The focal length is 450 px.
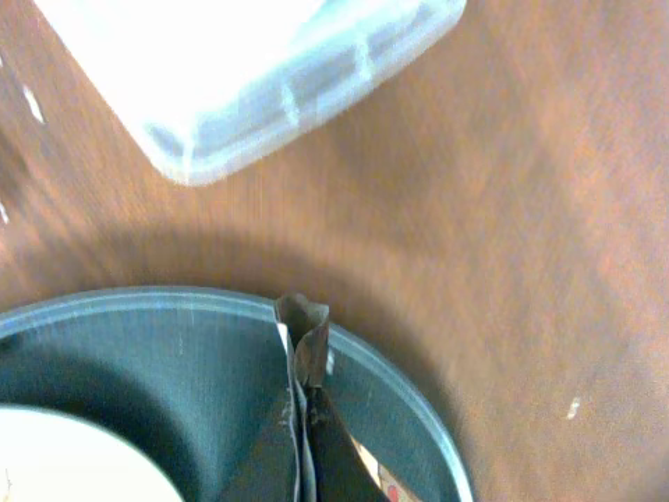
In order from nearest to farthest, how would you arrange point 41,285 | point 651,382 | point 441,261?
point 41,285 < point 441,261 < point 651,382

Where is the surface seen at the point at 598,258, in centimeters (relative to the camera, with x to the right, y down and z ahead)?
(17.2, 0.5, 30.5)

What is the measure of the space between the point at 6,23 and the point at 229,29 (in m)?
0.098

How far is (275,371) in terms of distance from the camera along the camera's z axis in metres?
0.240

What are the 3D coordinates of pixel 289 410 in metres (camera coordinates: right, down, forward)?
(-0.008, 0.028, 0.080)

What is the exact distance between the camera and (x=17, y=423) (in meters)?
0.195

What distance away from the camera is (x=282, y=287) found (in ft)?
0.792

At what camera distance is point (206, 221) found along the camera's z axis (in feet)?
0.741

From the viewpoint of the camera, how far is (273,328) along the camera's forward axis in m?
0.238

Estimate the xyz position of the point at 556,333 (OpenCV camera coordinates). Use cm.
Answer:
(14.4, 5.4, 30.1)

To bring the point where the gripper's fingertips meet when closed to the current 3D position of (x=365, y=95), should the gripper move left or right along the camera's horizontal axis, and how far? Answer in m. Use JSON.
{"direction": "right", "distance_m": 0.023}

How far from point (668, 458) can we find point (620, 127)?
0.796 ft

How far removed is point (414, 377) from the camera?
27.1 cm

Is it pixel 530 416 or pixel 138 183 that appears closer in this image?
pixel 138 183

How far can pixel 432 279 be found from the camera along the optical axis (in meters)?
0.269

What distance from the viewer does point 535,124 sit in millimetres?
280

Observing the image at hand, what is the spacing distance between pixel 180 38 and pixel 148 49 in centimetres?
1.5

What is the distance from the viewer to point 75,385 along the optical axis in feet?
0.692

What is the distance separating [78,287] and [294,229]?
110 millimetres

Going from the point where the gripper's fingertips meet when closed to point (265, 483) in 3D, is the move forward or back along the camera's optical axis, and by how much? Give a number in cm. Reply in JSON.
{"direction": "back", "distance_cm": 3.6}

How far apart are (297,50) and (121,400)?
0.196 meters

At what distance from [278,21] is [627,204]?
0.252m

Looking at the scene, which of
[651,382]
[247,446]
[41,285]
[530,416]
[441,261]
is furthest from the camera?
[651,382]

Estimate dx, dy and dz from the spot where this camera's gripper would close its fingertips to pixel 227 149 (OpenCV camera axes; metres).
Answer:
(-0.046, -0.084, 0.126)

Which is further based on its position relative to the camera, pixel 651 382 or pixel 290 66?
pixel 651 382

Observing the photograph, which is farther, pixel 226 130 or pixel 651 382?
pixel 651 382

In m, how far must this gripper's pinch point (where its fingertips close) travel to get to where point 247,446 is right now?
0.167
